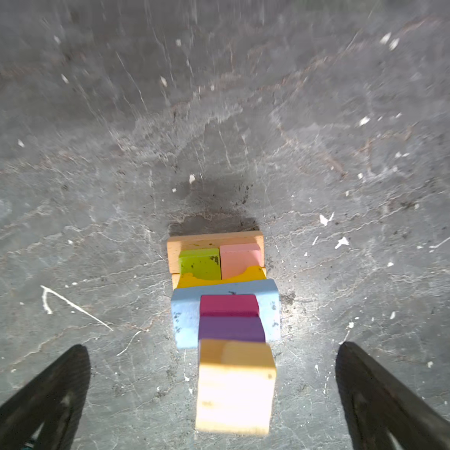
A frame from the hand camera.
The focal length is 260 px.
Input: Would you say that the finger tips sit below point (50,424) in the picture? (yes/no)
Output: No
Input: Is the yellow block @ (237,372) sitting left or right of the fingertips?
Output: Right
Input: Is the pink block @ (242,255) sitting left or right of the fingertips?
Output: Right
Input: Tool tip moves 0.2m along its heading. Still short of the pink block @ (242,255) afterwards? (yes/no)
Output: No
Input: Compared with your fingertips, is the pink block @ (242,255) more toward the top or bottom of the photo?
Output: Top
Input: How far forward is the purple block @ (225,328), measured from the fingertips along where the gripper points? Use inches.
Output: 0.8in
